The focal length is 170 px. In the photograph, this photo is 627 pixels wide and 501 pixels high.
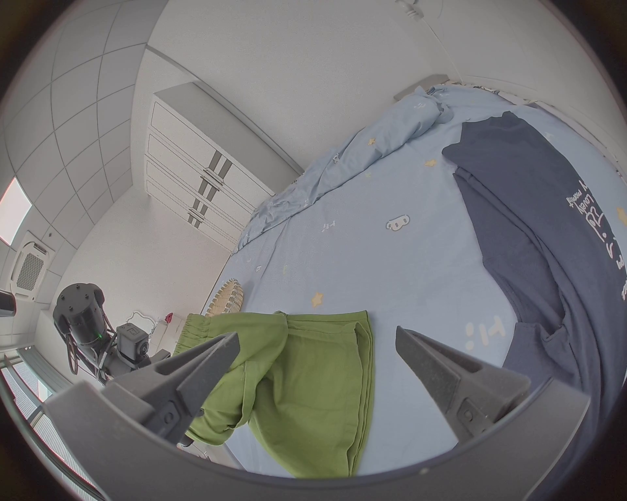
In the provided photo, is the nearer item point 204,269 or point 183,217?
point 183,217

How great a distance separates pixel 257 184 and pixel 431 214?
1449 millimetres

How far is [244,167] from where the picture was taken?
129.4 cm

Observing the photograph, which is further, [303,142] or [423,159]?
[303,142]

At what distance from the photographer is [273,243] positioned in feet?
2.60

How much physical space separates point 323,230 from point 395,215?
0.775ft

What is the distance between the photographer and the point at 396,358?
0.19 metres

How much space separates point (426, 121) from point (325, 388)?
0.73 meters

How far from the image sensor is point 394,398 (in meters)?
0.16

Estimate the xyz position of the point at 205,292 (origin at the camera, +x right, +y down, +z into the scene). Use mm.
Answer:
(-1997, 759, 2796)

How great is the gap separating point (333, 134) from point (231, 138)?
36.57 inches

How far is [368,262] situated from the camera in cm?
32.7

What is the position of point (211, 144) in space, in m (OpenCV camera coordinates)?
(-0.855, -0.894, 1.149)

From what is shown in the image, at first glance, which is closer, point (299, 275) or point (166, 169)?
point (299, 275)

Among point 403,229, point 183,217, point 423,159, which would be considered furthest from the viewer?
point 183,217

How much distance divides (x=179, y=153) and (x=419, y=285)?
203.4 centimetres

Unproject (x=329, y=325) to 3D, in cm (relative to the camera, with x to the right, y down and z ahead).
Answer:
(3.1, 13.2, 28.6)

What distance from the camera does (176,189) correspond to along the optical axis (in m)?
1.65

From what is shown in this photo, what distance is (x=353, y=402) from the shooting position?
181 mm

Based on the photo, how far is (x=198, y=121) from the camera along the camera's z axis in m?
1.04

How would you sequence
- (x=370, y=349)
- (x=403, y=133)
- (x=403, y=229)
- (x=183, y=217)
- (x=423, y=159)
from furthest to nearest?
1. (x=183, y=217)
2. (x=403, y=133)
3. (x=423, y=159)
4. (x=403, y=229)
5. (x=370, y=349)

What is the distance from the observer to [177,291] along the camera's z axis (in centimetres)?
253.9

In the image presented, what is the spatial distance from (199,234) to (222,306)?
250.8cm
